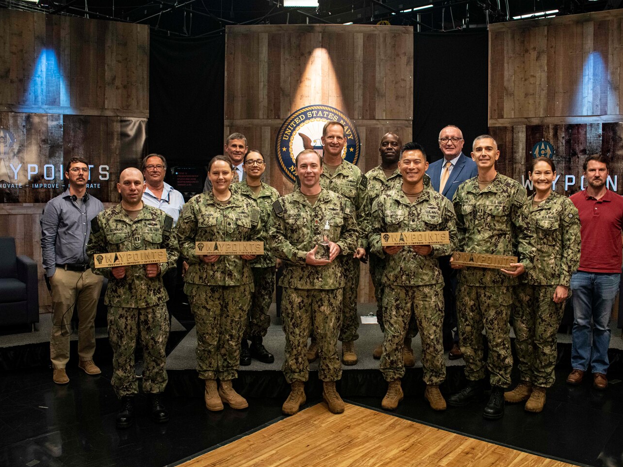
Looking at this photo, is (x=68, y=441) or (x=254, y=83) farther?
(x=254, y=83)

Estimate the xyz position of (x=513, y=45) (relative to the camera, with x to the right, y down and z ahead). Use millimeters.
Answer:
(2481, -2310, 6545)

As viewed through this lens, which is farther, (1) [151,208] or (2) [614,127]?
(2) [614,127]

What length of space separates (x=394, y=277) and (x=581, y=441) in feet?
5.37

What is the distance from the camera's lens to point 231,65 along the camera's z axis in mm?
6944

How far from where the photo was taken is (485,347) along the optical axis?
4412 millimetres

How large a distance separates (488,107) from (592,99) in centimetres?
117

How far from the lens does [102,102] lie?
6.78 metres

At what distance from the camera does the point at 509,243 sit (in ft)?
12.6

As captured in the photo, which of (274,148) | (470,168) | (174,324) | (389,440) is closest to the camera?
(389,440)

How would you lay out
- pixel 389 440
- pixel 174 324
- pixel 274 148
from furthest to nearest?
pixel 274 148 → pixel 174 324 → pixel 389 440

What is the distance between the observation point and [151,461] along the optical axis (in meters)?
3.25

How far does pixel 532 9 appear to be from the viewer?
9672 mm

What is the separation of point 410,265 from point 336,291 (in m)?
0.55

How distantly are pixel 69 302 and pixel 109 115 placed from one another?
3.01m

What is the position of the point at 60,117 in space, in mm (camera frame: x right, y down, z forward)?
(-3088, -1425, 6676)

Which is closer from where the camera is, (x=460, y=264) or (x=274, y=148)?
(x=460, y=264)

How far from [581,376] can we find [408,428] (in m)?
1.89

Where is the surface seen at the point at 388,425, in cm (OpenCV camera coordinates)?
(54, 134, 374)

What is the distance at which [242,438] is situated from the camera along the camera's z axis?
11.6ft

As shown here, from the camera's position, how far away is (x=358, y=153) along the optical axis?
270 inches

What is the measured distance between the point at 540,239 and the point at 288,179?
3.67 m

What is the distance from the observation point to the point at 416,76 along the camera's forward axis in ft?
22.5
